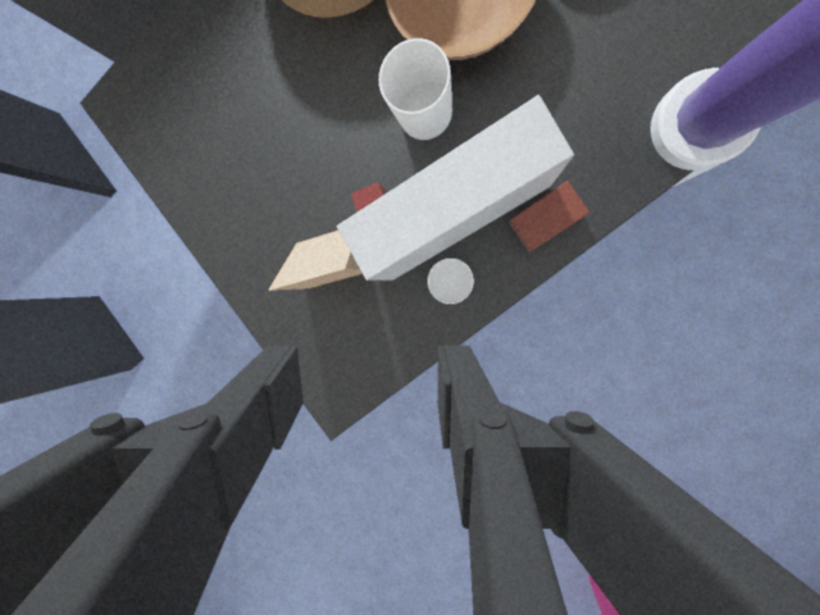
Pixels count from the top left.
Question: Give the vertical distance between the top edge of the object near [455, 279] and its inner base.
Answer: 1.1cm

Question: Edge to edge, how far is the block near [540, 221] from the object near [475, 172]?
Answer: 0.7cm

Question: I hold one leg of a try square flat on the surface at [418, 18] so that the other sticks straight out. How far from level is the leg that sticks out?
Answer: 52 deg

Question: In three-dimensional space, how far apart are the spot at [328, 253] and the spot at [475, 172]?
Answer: 17.9cm

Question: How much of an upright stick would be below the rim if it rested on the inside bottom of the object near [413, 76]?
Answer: 6.9cm

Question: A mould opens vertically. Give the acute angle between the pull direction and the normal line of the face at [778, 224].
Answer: 0 deg

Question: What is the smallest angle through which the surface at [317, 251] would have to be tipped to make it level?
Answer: 58 deg

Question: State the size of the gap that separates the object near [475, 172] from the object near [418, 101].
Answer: 5.6cm

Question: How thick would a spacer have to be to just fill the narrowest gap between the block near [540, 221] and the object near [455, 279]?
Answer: 6.4cm

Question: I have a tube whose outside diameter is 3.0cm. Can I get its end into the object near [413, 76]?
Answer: Yes

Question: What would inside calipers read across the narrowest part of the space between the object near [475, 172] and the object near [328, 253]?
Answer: 0.8cm

